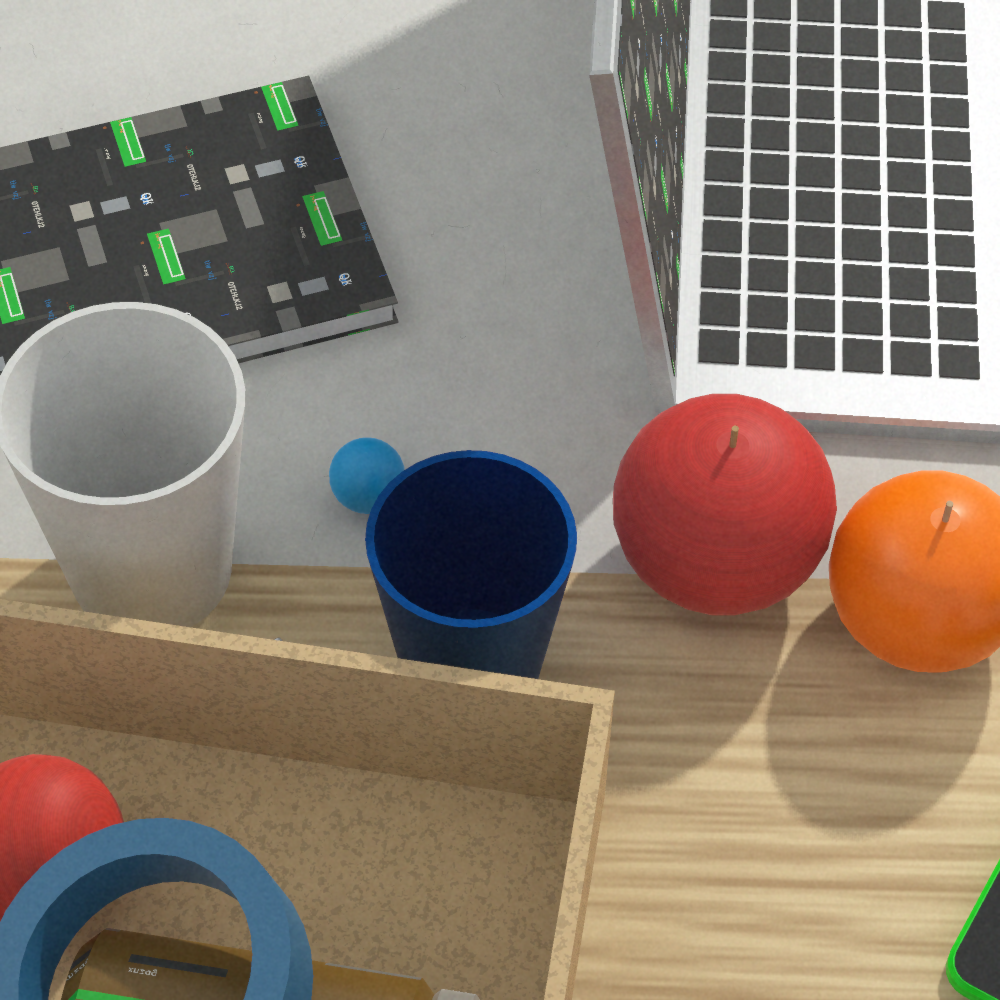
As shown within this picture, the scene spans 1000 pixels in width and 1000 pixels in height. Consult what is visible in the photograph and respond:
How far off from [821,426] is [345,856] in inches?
10.20

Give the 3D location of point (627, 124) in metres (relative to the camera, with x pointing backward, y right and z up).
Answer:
(-0.886, 0.044, 0.129)

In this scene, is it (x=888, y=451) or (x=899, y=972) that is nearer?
(x=899, y=972)

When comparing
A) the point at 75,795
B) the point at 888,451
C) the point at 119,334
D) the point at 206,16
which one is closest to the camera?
the point at 75,795

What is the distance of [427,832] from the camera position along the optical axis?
0.91m

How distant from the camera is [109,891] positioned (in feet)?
2.71

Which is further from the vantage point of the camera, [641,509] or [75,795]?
[641,509]

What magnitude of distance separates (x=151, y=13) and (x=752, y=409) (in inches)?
14.57

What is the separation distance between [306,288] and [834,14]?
273 mm

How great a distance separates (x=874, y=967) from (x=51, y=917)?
28.1 cm

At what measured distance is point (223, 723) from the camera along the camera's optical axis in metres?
0.91

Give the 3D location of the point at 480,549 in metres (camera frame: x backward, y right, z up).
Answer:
(-0.934, -0.007, -0.018)

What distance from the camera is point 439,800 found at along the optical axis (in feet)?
3.01

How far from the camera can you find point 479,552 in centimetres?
93.5

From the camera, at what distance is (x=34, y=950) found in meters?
0.81

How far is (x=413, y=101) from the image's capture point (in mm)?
1110

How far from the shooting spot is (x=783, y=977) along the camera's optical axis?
0.88m
